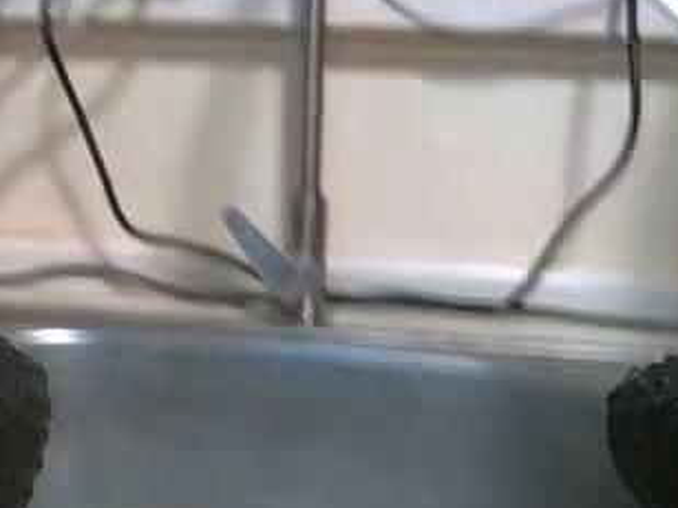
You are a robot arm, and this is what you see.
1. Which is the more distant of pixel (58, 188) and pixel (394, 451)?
pixel (58, 188)
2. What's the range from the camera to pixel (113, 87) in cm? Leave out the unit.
65.9
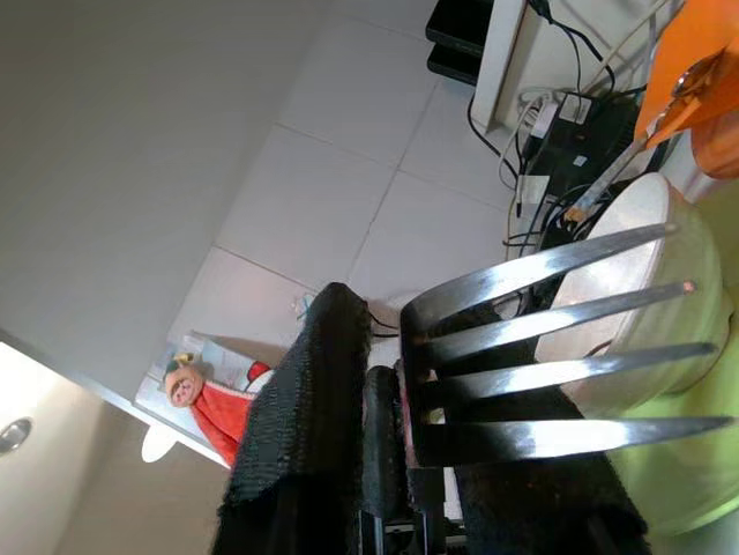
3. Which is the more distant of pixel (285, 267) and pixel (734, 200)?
pixel (285, 267)
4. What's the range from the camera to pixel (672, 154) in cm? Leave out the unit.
45.7
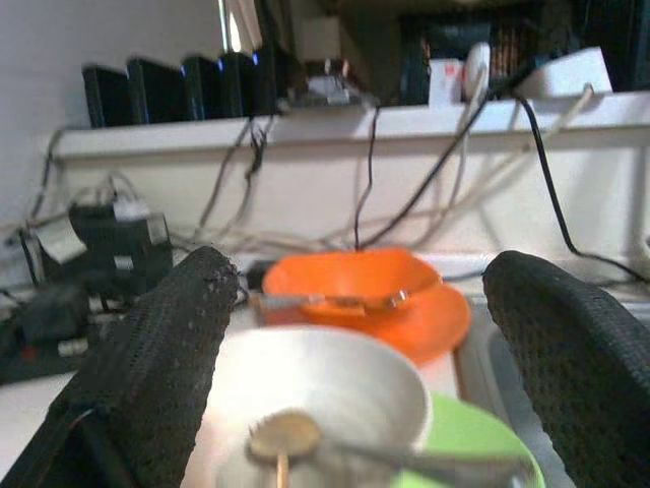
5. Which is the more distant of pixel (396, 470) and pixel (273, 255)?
pixel (273, 255)
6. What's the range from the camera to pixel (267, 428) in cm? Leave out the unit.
25.3
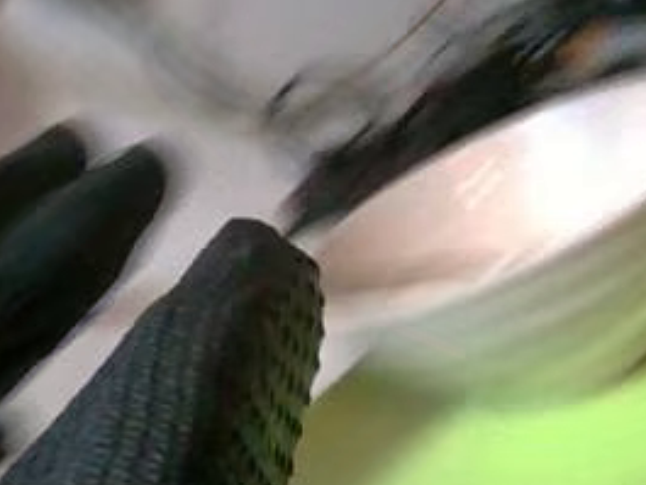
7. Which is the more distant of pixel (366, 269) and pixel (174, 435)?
pixel (366, 269)
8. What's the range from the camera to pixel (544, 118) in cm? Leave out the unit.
37.3
